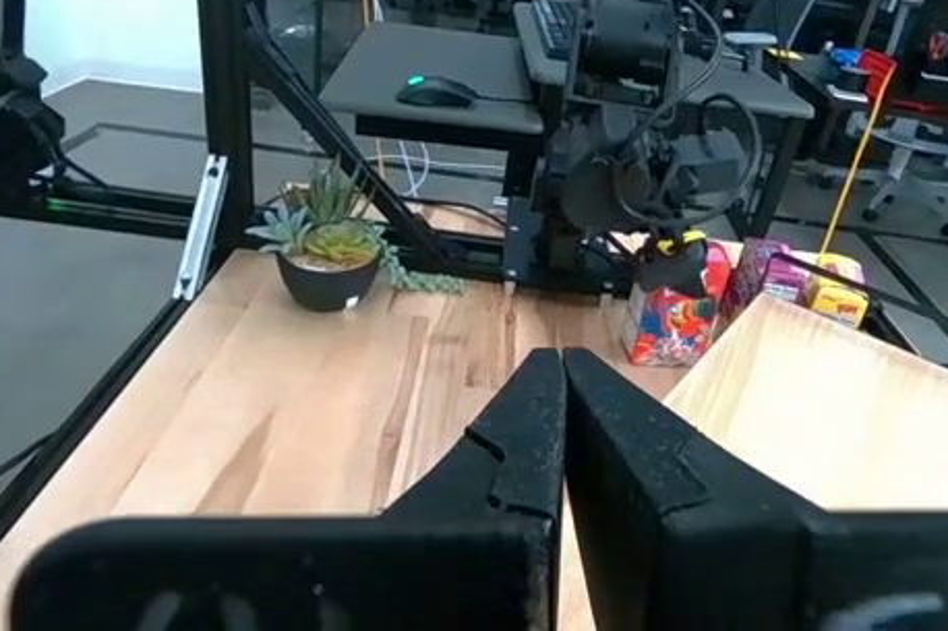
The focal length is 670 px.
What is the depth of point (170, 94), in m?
3.691
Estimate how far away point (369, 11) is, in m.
3.335
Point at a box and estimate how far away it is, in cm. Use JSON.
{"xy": [667, 329], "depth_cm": 64.4}
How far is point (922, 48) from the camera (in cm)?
215.7
